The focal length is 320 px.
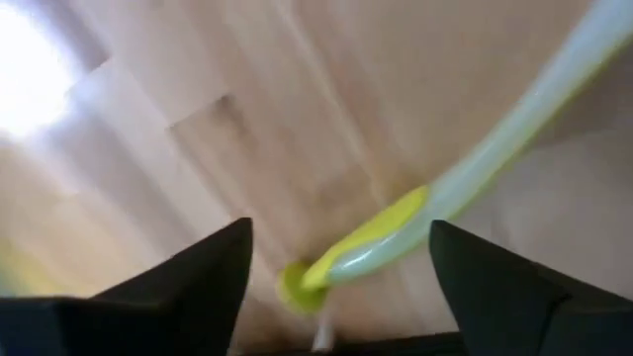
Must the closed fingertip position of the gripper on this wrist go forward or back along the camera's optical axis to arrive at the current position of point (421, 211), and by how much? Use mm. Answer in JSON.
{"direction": "forward", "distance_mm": 21}

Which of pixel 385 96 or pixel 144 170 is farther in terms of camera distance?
pixel 144 170

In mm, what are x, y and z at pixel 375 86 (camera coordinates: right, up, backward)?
(23, 38, -128)

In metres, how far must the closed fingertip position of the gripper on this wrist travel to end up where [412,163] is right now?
0.052

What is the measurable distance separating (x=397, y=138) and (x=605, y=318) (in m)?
0.097

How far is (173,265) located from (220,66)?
95 mm

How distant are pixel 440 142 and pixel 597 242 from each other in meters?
0.087

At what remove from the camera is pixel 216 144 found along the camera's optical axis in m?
0.157

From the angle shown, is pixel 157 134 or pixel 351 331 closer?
pixel 157 134

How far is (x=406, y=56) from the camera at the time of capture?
0.120 meters

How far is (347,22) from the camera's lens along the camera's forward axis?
11.8 centimetres

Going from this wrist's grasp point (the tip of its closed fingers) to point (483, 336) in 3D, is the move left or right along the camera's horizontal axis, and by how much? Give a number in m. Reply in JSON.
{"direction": "right", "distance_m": 0.031}

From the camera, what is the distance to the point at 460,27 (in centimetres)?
11.2

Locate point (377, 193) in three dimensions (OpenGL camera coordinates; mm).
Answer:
(28, -6, -153)

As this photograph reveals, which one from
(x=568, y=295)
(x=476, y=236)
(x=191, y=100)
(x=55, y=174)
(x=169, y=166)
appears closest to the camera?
(x=568, y=295)

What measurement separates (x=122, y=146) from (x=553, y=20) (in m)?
0.197

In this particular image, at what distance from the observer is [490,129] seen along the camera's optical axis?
127mm

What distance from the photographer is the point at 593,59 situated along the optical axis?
95mm

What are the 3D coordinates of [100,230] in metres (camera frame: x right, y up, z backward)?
(-0.143, -0.033, -0.209)

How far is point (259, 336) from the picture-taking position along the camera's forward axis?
0.765 feet

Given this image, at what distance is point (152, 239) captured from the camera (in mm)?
202

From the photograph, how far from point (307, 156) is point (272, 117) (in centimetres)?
2.4

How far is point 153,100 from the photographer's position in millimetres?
151

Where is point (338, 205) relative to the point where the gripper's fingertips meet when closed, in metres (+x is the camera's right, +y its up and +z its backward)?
(0.000, 0.007, -0.051)

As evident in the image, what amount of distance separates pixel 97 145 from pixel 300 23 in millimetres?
131

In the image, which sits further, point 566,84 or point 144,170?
point 144,170

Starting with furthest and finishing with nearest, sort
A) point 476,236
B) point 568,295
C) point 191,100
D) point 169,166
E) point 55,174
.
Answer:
point 55,174 > point 169,166 > point 191,100 > point 476,236 > point 568,295
